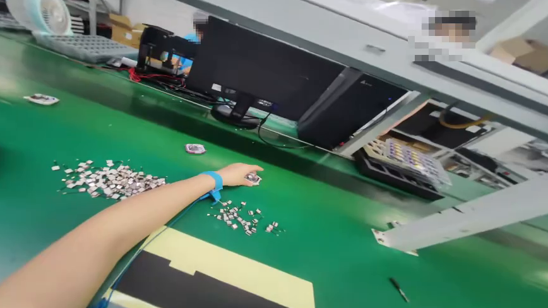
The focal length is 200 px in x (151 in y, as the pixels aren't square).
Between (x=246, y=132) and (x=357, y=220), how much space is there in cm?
41.7

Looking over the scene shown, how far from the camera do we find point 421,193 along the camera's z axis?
2.836ft

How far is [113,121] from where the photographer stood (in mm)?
406

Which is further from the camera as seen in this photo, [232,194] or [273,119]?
[273,119]

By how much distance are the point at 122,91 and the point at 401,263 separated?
3.530ft

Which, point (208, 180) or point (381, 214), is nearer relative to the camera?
point (208, 180)

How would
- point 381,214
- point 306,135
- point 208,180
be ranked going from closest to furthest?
point 208,180
point 381,214
point 306,135

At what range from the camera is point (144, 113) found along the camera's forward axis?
725 millimetres

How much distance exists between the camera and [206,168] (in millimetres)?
457

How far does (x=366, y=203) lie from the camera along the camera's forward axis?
2.057ft

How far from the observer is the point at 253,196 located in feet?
1.42

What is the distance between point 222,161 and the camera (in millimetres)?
504

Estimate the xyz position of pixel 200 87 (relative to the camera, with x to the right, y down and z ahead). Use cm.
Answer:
(-26.3, -31.7, 64.0)

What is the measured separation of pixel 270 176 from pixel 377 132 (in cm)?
48.7

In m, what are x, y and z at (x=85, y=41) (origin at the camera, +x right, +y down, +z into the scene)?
(-0.757, -0.605, 0.593)

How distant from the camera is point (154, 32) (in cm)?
53.8

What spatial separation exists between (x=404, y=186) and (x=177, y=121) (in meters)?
0.92

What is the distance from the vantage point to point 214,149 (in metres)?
0.51

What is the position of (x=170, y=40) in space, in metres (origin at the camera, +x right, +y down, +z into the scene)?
(-0.351, -0.517, 0.566)

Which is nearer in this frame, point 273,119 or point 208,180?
point 208,180

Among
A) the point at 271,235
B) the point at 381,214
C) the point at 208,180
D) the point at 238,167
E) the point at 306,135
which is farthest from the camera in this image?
the point at 306,135

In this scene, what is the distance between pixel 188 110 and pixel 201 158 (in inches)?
14.88

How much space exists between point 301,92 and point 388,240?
0.58 metres
